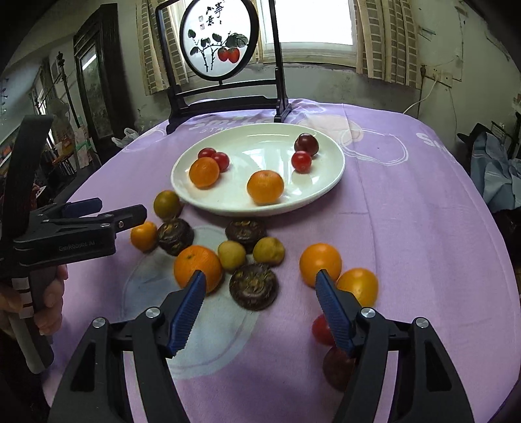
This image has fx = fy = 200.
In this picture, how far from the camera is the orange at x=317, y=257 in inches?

6.1 in.

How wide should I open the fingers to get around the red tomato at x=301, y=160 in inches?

1.1 in.

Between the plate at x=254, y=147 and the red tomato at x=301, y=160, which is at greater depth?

The plate.

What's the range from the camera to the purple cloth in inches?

8.1 in.

